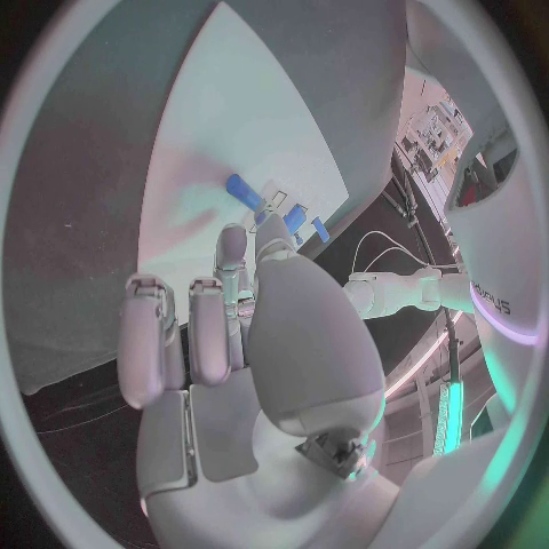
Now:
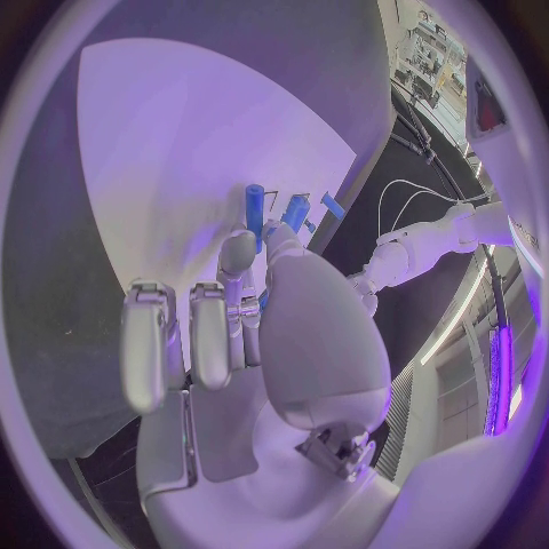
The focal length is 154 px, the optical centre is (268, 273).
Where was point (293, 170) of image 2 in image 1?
[301, 185]
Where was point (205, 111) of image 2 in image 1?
[267, 110]
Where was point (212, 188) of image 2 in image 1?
[247, 166]
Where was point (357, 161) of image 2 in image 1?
[348, 202]
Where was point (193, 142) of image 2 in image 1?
[251, 125]
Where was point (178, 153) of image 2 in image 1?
[240, 127]
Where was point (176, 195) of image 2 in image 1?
[224, 155]
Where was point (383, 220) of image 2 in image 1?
[358, 261]
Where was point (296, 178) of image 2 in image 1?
[301, 192]
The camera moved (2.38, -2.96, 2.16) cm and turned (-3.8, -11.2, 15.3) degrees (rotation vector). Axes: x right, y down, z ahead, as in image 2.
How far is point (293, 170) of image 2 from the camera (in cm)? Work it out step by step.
Same point in image 1: (301, 185)
Lens distortion: too large to triangulate
Depth by eye: about 15.1 cm
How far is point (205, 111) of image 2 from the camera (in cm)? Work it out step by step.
Same point in image 1: (267, 110)
Lens distortion: too large to triangulate
Depth by eye: about 6.0 cm
